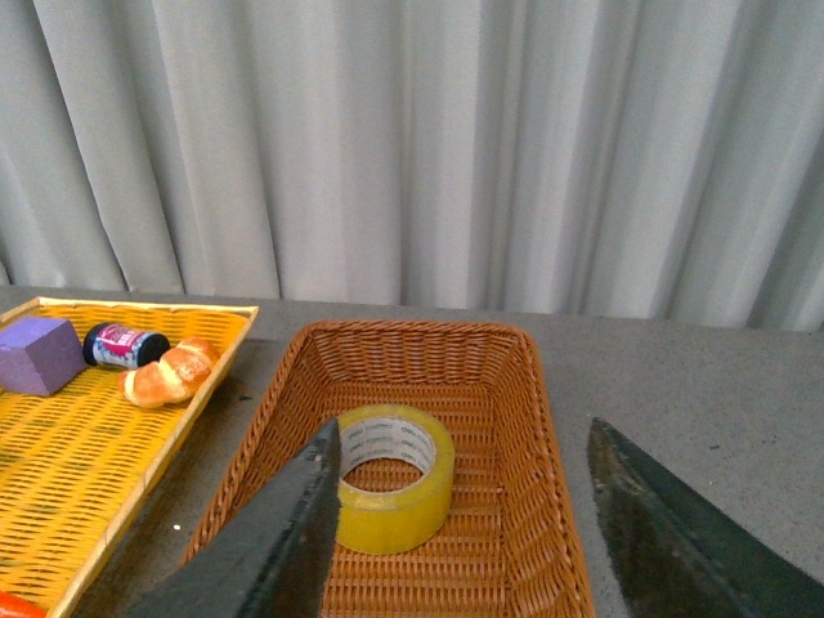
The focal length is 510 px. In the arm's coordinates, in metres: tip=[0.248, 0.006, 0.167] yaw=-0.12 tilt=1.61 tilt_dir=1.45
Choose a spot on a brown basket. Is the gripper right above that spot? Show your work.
Brown basket: at (505, 556)
Going straight down, the gripper lands: below the image
Gap right in the image ≈ 0.053 m
Gap up in the image ≈ 0.171 m
Image right, in the arm's axes = (cos(yaw), sin(yaw)) = (cos(-0.12), sin(-0.12)) = (0.993, -0.120)
Image up, in the arm's axes = (-sin(yaw), cos(yaw)) = (0.120, 0.993)
Move = gap right × image right + gap up × image up = 0.053 × (0.993, -0.120) + 0.171 × (0.120, 0.993) = (0.073, 0.163) m
New position = tip + move = (0.248, 0.006) + (0.073, 0.163) = (0.321, 0.169) m
Length of the move = √(0.073² + 0.163²) = 0.179 m
Lined up (within 0.02 m)? 0.179 ≥ 0.02, so no
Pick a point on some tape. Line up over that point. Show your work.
Tape: at (390, 522)
Going straight down, the gripper lands: below the image
Gap right in the image ≈ -0.028 m
Gap up in the image ≈ 0.168 m
Image right, in the arm's axes = (cos(yaw), sin(yaw)) = (cos(-0.12), sin(-0.12)) = (0.993, -0.120)
Image up, in the arm's axes = (-sin(yaw), cos(yaw)) = (0.120, 0.993)
Move = gap right × image right + gap up × image up = -0.028 × (0.993, -0.120) + 0.168 × (0.120, 0.993) = (-0.008, 0.170) m
New position = tip + move = (0.248, 0.006) + (-0.008, 0.170) = (0.240, 0.176) m
Length of the move = √((-0.008)² + 0.170²) = 0.170 m
Already lined up (within 0.02 m)? 0.170 ≥ 0.02, so no
